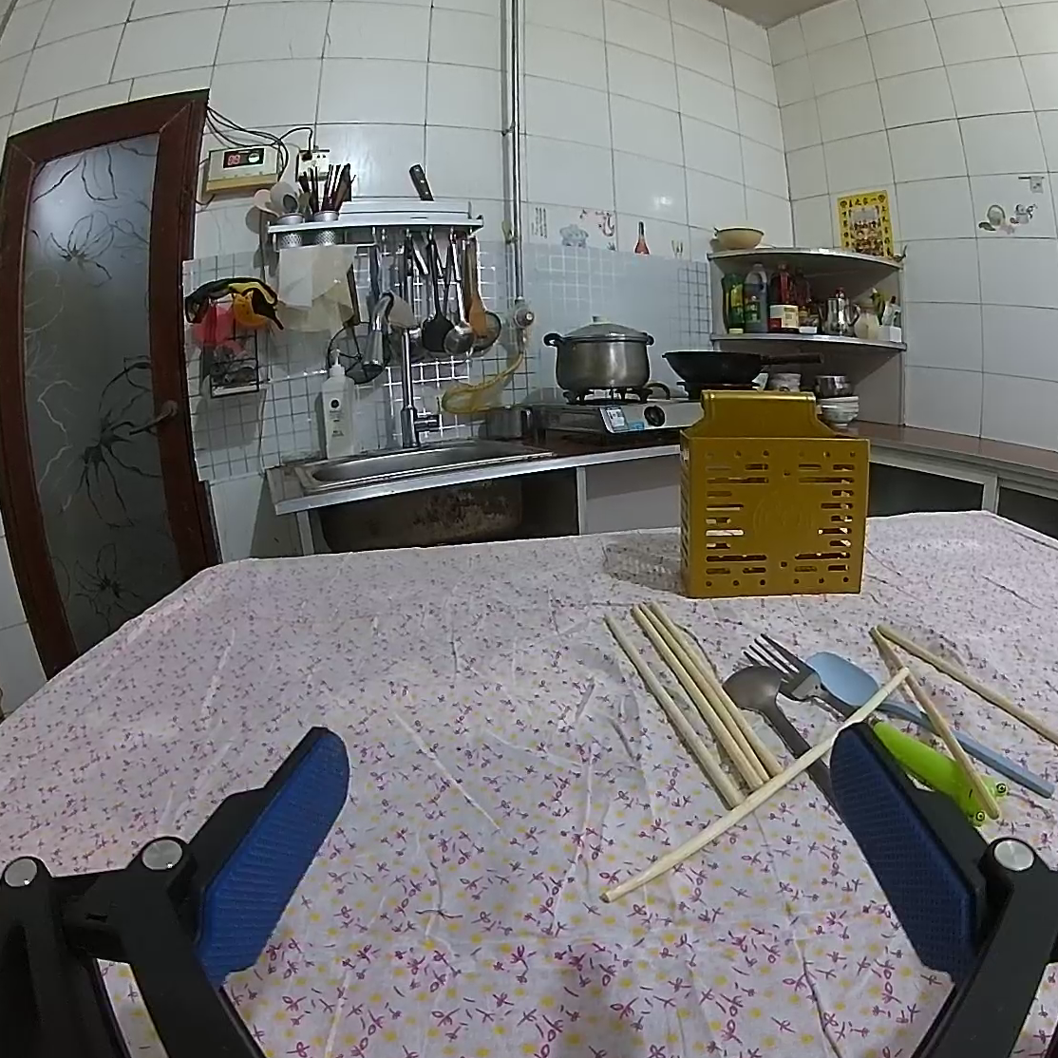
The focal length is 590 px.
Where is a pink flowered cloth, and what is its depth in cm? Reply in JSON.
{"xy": [478, 1028], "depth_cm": 13.9}
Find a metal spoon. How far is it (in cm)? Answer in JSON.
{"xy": [752, 689], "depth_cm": 32.8}
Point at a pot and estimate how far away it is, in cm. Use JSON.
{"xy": [598, 355], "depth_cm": 140.3}
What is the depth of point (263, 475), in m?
1.377
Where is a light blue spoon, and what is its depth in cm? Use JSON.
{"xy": [836, 672], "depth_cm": 32.9}
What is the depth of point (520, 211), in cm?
153.9
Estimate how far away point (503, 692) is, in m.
0.338
